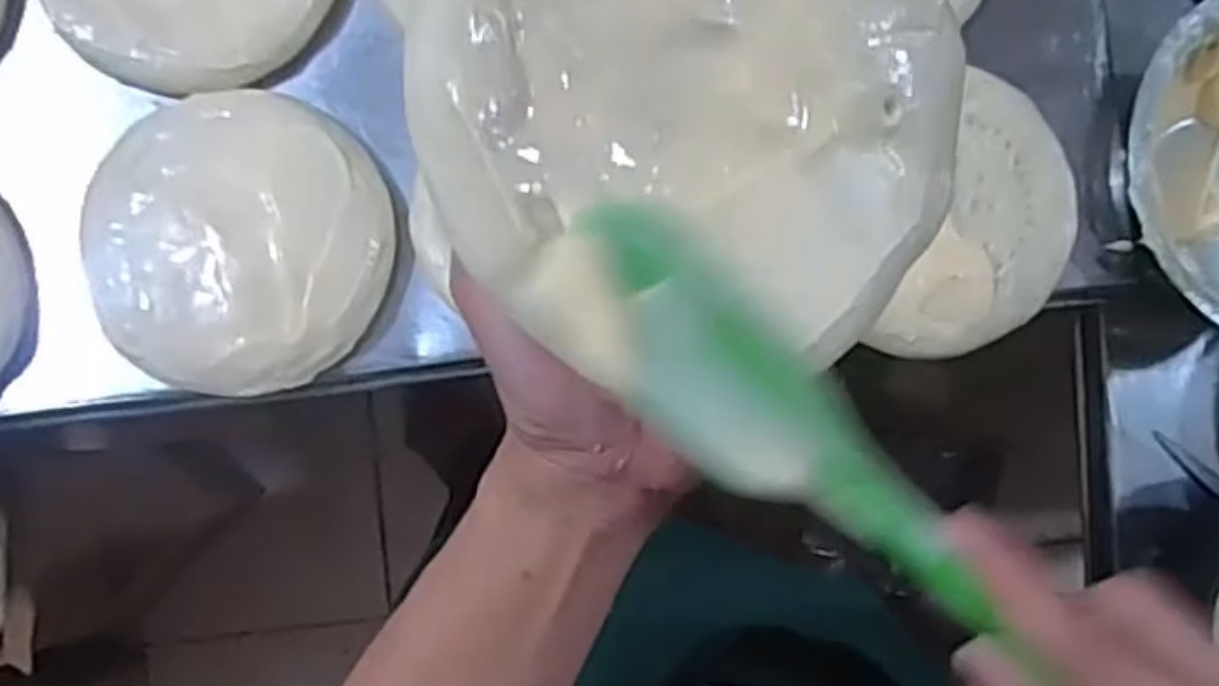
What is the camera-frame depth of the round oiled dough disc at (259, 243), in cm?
48.6
